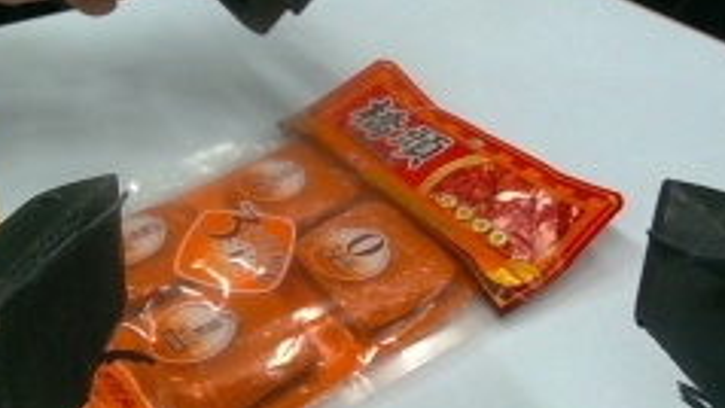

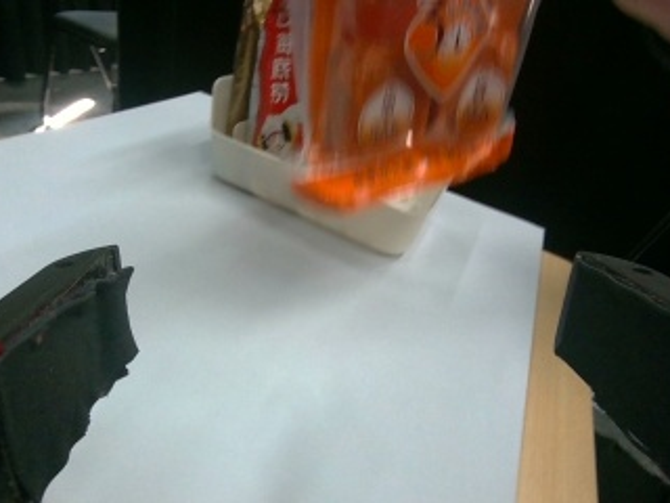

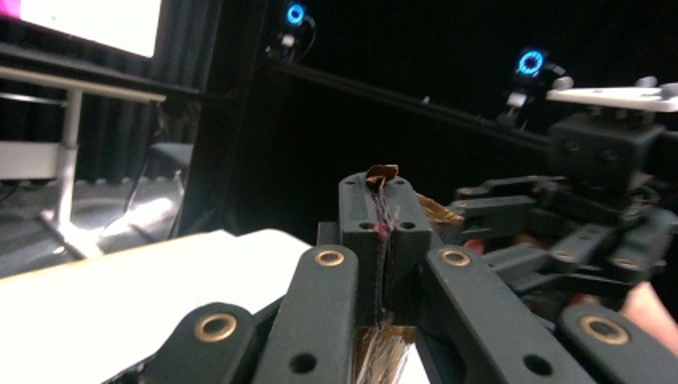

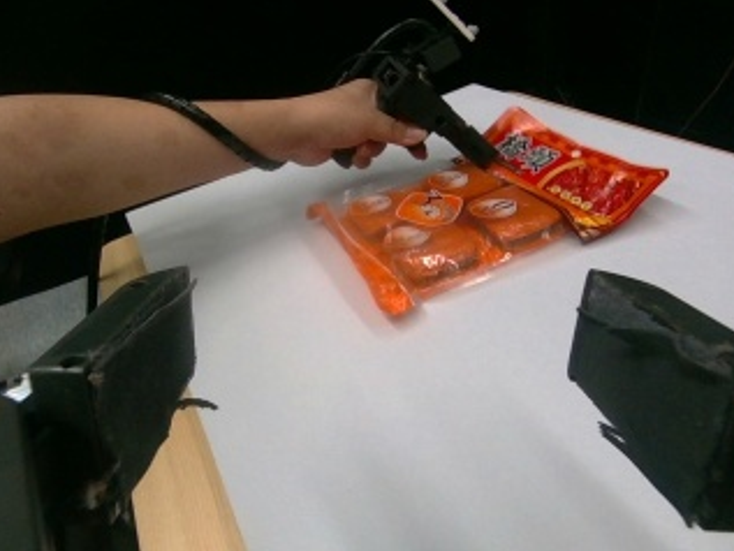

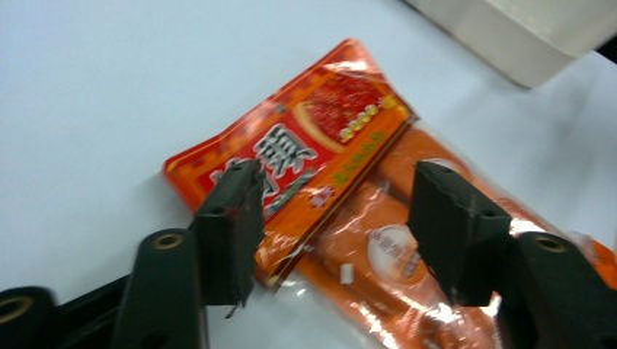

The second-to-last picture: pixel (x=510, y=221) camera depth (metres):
0.417
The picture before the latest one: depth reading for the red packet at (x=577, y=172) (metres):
0.443
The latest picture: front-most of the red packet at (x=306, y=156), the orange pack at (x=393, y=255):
orange pack
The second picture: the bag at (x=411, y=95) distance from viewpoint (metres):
0.246
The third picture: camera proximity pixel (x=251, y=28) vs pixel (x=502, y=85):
pixel (x=502, y=85)
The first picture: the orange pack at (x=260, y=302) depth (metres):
0.283
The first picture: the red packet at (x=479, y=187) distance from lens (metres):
0.351
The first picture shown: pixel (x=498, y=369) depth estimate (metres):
0.285
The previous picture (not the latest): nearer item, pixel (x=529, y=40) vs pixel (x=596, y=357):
pixel (x=596, y=357)
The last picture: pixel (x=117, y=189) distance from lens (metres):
0.174
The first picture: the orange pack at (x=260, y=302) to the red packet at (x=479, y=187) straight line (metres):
0.135
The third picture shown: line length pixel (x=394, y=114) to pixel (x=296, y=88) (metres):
0.421
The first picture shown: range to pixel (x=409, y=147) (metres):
0.382
